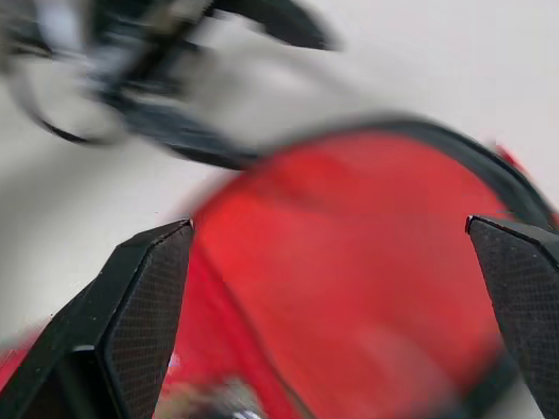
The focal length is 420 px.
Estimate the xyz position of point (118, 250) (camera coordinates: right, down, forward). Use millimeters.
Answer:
(-29, 7, 78)

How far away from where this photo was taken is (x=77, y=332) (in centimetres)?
6.2

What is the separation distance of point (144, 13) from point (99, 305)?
7.06 inches

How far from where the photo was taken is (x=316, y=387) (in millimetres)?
186

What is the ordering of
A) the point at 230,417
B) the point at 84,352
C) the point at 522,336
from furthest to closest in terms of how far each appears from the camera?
the point at 230,417
the point at 522,336
the point at 84,352

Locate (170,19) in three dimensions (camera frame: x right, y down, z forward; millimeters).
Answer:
(-56, -98, 214)

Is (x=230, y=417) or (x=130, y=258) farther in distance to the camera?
(x=230, y=417)

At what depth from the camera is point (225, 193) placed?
24.5 centimetres

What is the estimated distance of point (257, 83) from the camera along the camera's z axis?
29.2cm

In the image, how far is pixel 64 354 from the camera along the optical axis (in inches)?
2.30

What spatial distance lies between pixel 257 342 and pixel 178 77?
150 mm

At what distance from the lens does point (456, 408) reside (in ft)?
0.553

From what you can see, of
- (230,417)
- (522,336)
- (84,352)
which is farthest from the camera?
(230,417)

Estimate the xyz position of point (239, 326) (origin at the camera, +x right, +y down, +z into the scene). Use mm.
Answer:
(-19, 56, 206)

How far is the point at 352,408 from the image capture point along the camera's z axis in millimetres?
180

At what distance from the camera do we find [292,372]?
0.191 meters

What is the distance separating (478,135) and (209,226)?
0.163m

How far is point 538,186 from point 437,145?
2.19 inches

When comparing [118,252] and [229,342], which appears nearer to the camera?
[118,252]

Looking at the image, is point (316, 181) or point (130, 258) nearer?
point (130, 258)

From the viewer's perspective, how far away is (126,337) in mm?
66

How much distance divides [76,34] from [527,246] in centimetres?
20.5
